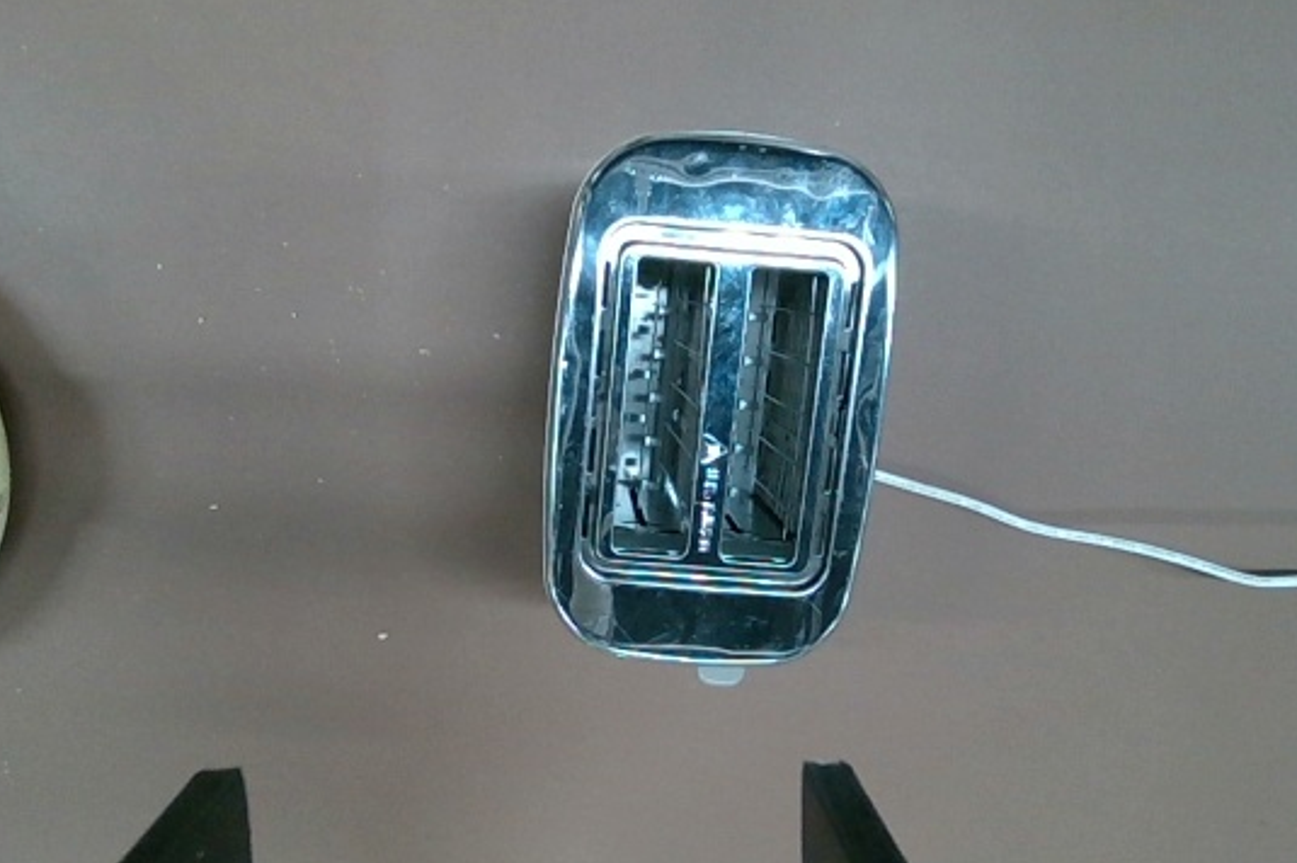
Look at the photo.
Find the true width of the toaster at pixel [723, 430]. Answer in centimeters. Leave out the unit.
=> 15.6
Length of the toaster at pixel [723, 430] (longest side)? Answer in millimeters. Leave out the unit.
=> 252
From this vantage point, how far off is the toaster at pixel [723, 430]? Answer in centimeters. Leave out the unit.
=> 43.5
